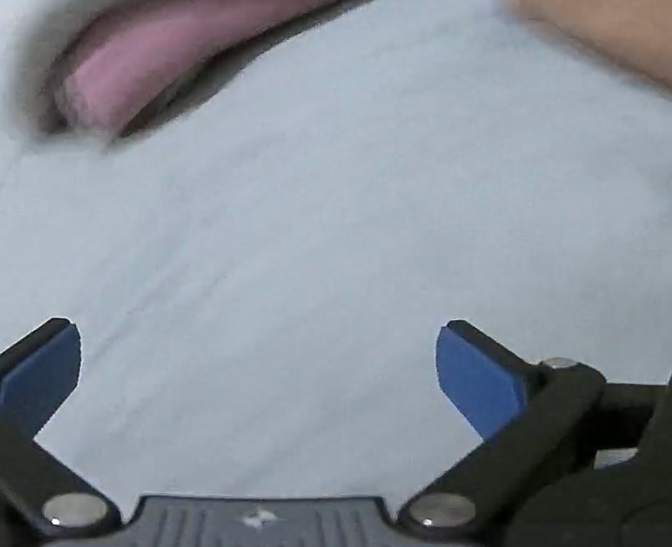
Q: Where in the image do you see the sheet, and how far from the camera (in metres)?
A: (x=260, y=237), 0.33 m
Q: Checking: how far is the spot at (x=196, y=87) from my camera right now? Reply in plain English.
A: In camera coordinates, the spot at (x=196, y=87) has a depth of 0.50 m.
Q: Work out how much farther the spot at (x=129, y=0) lies from the camera than the spot at (x=553, y=245) does. Reply in plain English.
A: From the viewpoint, the spot at (x=129, y=0) is farther than the spot at (x=553, y=245) by approximately 0.18 m.
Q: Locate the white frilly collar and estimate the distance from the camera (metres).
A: I can't spot any white frilly collar.
